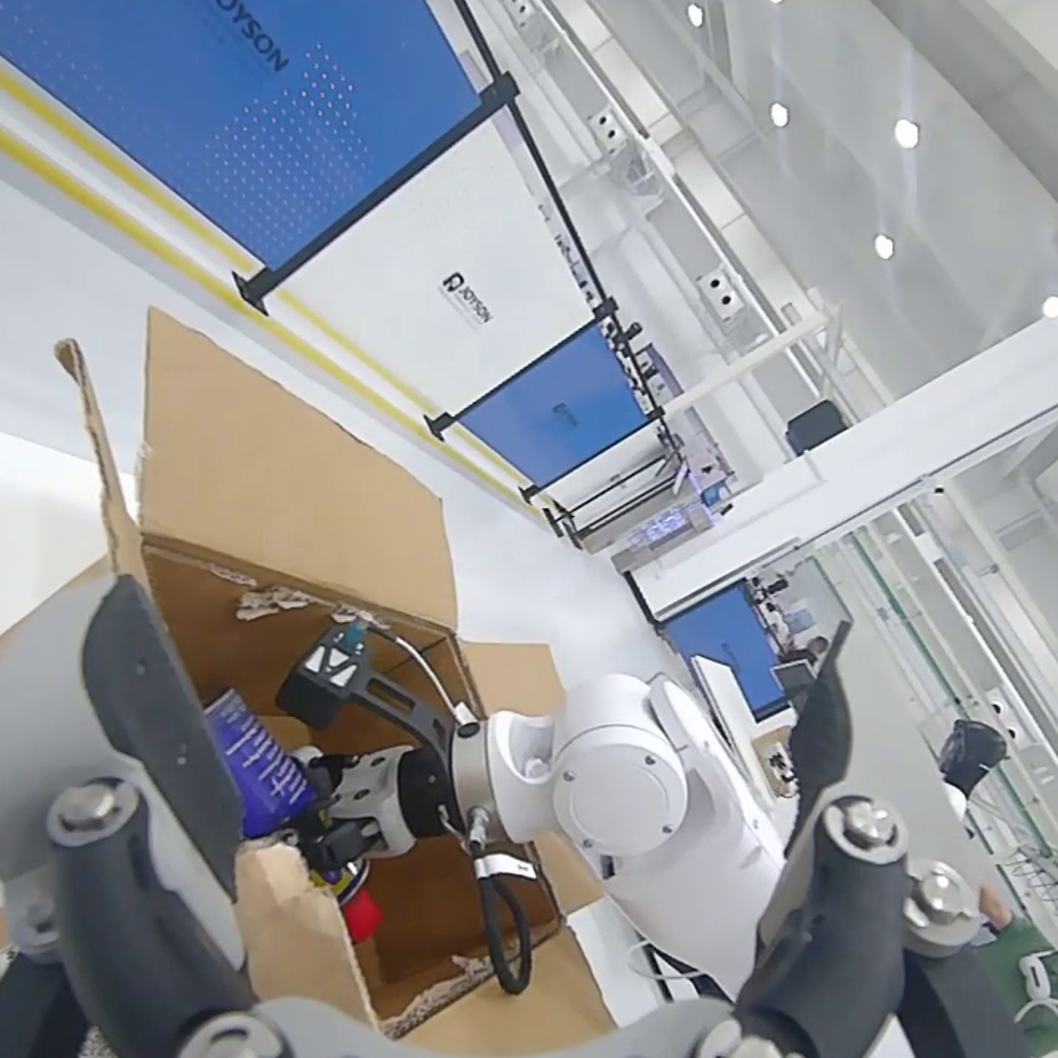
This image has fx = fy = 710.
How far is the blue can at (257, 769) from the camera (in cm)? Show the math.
Physical span ≈ 9.3 cm
Endpoints: (221, 696), (285, 824)
Span in the image = √((285 − 221)² + (824 − 696)²) = 143 px
Distance from the camera = focal length × physical span / span in the image = 710 × 9.3 / 143 = 46.2 cm
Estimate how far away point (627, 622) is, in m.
6.316
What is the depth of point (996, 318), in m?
6.648
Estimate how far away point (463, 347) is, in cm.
335.5
